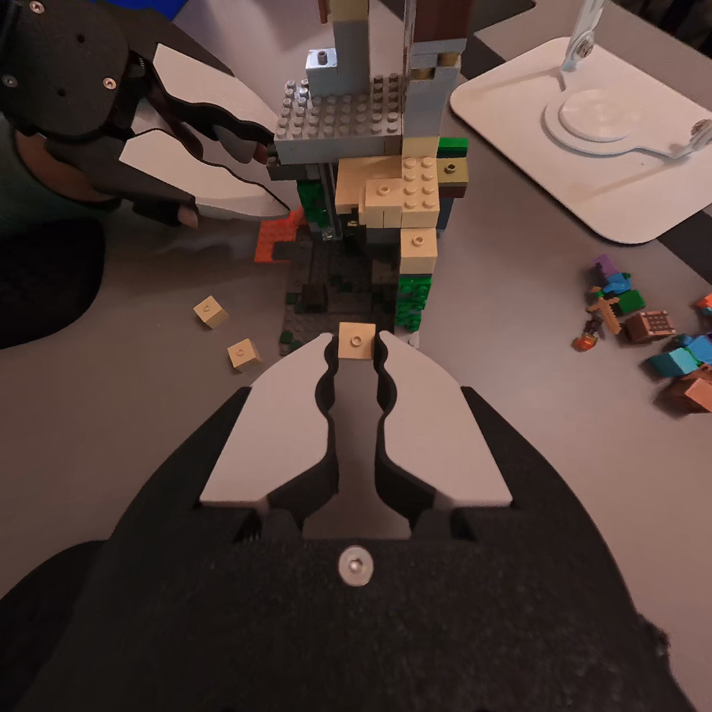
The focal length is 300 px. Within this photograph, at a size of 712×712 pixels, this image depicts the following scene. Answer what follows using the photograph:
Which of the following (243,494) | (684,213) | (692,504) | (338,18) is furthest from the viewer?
(684,213)

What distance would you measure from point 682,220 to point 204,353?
0.371 m

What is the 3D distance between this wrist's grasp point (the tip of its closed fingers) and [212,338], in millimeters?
136

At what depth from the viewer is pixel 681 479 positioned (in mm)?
171

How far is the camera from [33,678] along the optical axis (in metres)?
0.146

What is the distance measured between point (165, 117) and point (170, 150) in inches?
1.99

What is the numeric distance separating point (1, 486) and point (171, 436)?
116 millimetres

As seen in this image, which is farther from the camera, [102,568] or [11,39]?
[11,39]

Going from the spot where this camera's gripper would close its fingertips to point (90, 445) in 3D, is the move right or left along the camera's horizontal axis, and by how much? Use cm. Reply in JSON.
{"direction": "left", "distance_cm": 18.2}

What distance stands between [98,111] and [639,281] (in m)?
0.352

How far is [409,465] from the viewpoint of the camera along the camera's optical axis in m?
0.070

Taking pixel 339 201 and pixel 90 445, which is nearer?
pixel 339 201

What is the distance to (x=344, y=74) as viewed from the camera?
153 millimetres

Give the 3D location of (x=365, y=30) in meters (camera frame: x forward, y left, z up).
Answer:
(0.137, -0.004, 0.150)

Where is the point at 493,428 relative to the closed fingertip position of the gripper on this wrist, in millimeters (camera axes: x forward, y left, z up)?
(-64, -37, -28)

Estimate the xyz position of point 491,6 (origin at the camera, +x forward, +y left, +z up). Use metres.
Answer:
(0.341, -0.154, 0.399)

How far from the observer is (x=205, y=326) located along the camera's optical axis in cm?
23.0

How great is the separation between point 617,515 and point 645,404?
7.1cm

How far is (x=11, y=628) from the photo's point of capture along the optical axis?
0.505 feet

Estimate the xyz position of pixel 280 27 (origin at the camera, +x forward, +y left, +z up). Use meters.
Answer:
(0.362, 0.091, 0.398)

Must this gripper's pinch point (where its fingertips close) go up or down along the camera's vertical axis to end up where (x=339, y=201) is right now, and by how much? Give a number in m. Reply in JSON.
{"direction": "up", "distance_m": 0.068}

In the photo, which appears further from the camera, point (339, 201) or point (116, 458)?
point (116, 458)

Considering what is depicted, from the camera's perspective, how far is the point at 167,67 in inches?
6.67

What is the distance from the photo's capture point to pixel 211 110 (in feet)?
0.589

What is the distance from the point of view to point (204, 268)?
24.9 cm

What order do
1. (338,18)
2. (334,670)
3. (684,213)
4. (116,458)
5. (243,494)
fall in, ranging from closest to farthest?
(334,670), (243,494), (338,18), (116,458), (684,213)

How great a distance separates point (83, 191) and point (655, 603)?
0.426 m
